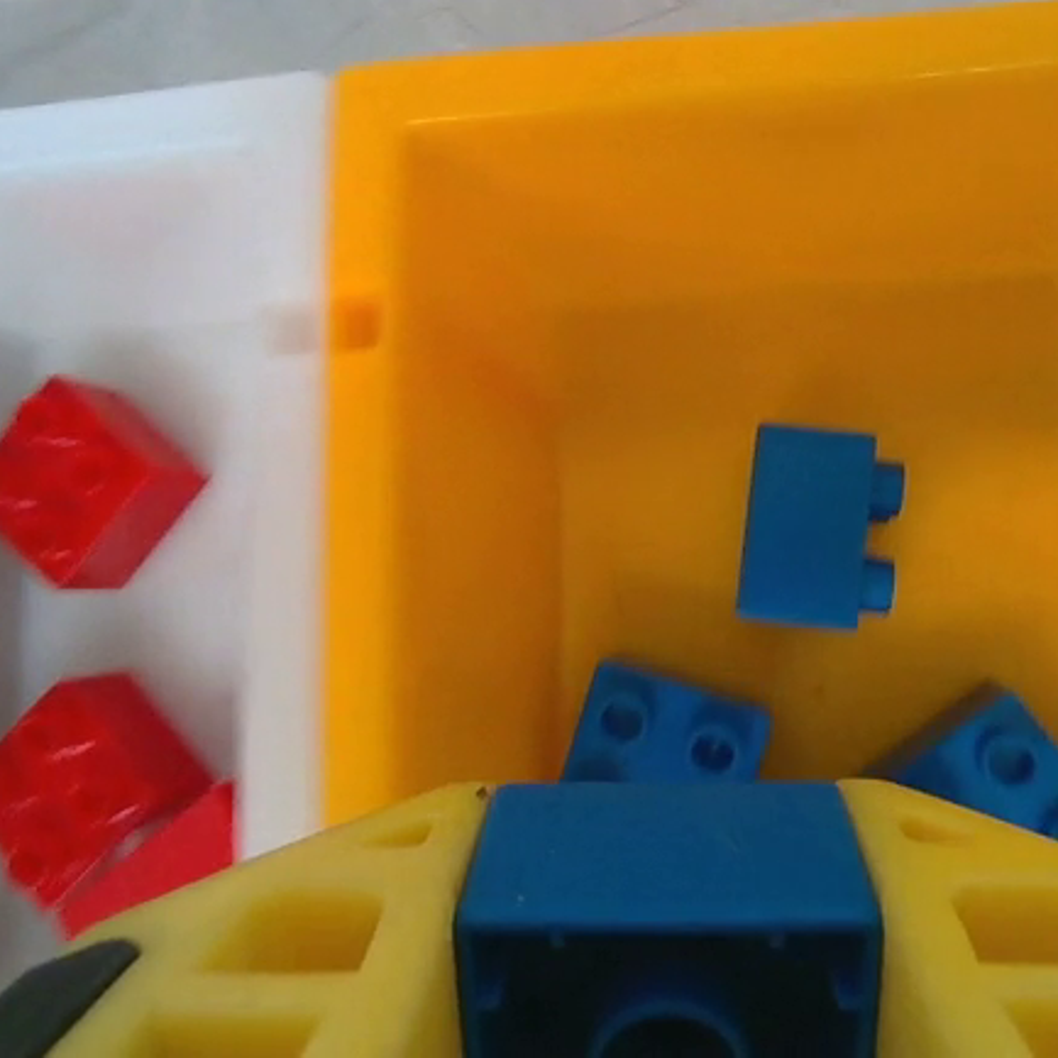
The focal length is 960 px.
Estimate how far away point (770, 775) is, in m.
0.180
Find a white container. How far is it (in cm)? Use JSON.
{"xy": [128, 245], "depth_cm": 15.8}
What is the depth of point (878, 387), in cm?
18.3
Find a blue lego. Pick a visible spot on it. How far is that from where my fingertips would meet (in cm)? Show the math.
Where the fingertips would meet: pixel (666, 836), depth ≈ 9.3 cm
Blue lego: pixel (653, 922), depth ≈ 6.6 cm
Ahead = object depth − fingertip depth = 6.6 − 9.3 = -2.7 cm
Right of the fingertips ≈ -0.1 cm
Down from the fingertips ≈ -0.4 cm
Distance = √(ahead² + right² + down²) = √((-2.7)² + (-0.1)² + (-0.4)²) = 2.7 cm
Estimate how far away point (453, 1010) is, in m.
0.069
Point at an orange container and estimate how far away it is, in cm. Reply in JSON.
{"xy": [1039, 245], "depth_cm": 16.2}
